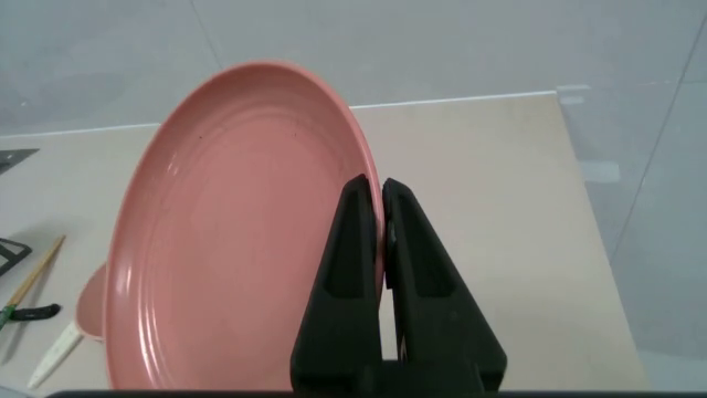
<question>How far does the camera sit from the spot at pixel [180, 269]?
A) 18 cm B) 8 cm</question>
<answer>A</answer>
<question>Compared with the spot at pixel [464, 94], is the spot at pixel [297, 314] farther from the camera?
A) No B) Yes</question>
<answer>A</answer>
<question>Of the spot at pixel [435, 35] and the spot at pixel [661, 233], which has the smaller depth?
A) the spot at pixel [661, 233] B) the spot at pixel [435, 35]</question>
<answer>B</answer>
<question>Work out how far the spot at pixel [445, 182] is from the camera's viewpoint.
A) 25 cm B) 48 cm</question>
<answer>B</answer>
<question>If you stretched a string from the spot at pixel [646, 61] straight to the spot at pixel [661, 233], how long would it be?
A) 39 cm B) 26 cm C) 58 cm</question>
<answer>A</answer>
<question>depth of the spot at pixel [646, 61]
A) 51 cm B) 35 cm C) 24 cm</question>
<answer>A</answer>
